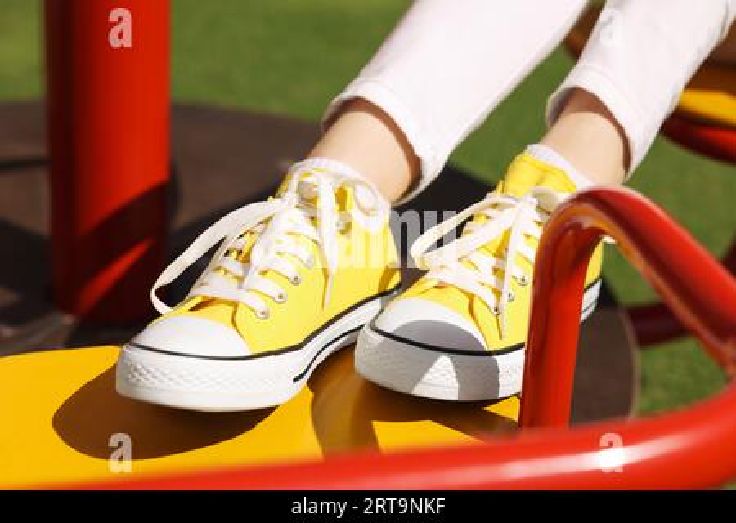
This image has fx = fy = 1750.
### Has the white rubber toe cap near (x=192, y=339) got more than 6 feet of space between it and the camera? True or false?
false

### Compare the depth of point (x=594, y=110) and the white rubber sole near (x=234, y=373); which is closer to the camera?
the white rubber sole near (x=234, y=373)

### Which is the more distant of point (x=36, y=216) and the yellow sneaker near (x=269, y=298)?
point (x=36, y=216)

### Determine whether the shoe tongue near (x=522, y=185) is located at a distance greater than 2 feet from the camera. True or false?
true

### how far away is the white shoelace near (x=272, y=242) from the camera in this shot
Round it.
4 feet

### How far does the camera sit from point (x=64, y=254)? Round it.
5 feet

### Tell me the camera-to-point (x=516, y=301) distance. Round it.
4 feet

